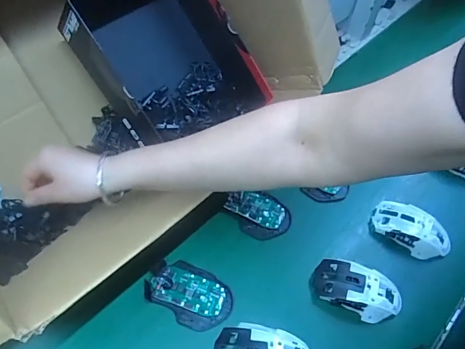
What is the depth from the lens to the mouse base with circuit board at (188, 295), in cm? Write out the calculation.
Edge pixels: (153, 267), (224, 320)
Physical size across the view ≈ 11.8 cm
Apparent size = √((224 − 153)² + (320 − 267)²) = 89 px
Focal length ≈ 400 px
Distance = focal length × physical size ÷ apparent size = 400 × 11.8 ÷ 89 = 53.0 cm
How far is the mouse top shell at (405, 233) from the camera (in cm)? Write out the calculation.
Edge pixels: (375, 206), (448, 253)
Physical size across the view ≈ 12.7 cm
Apparent size = √((448 − 375)² + (253 − 206)²) = 87 px
Distance = focal length × physical size ÷ apparent size = 400 × 12.7 ÷ 87 = 58.4 cm
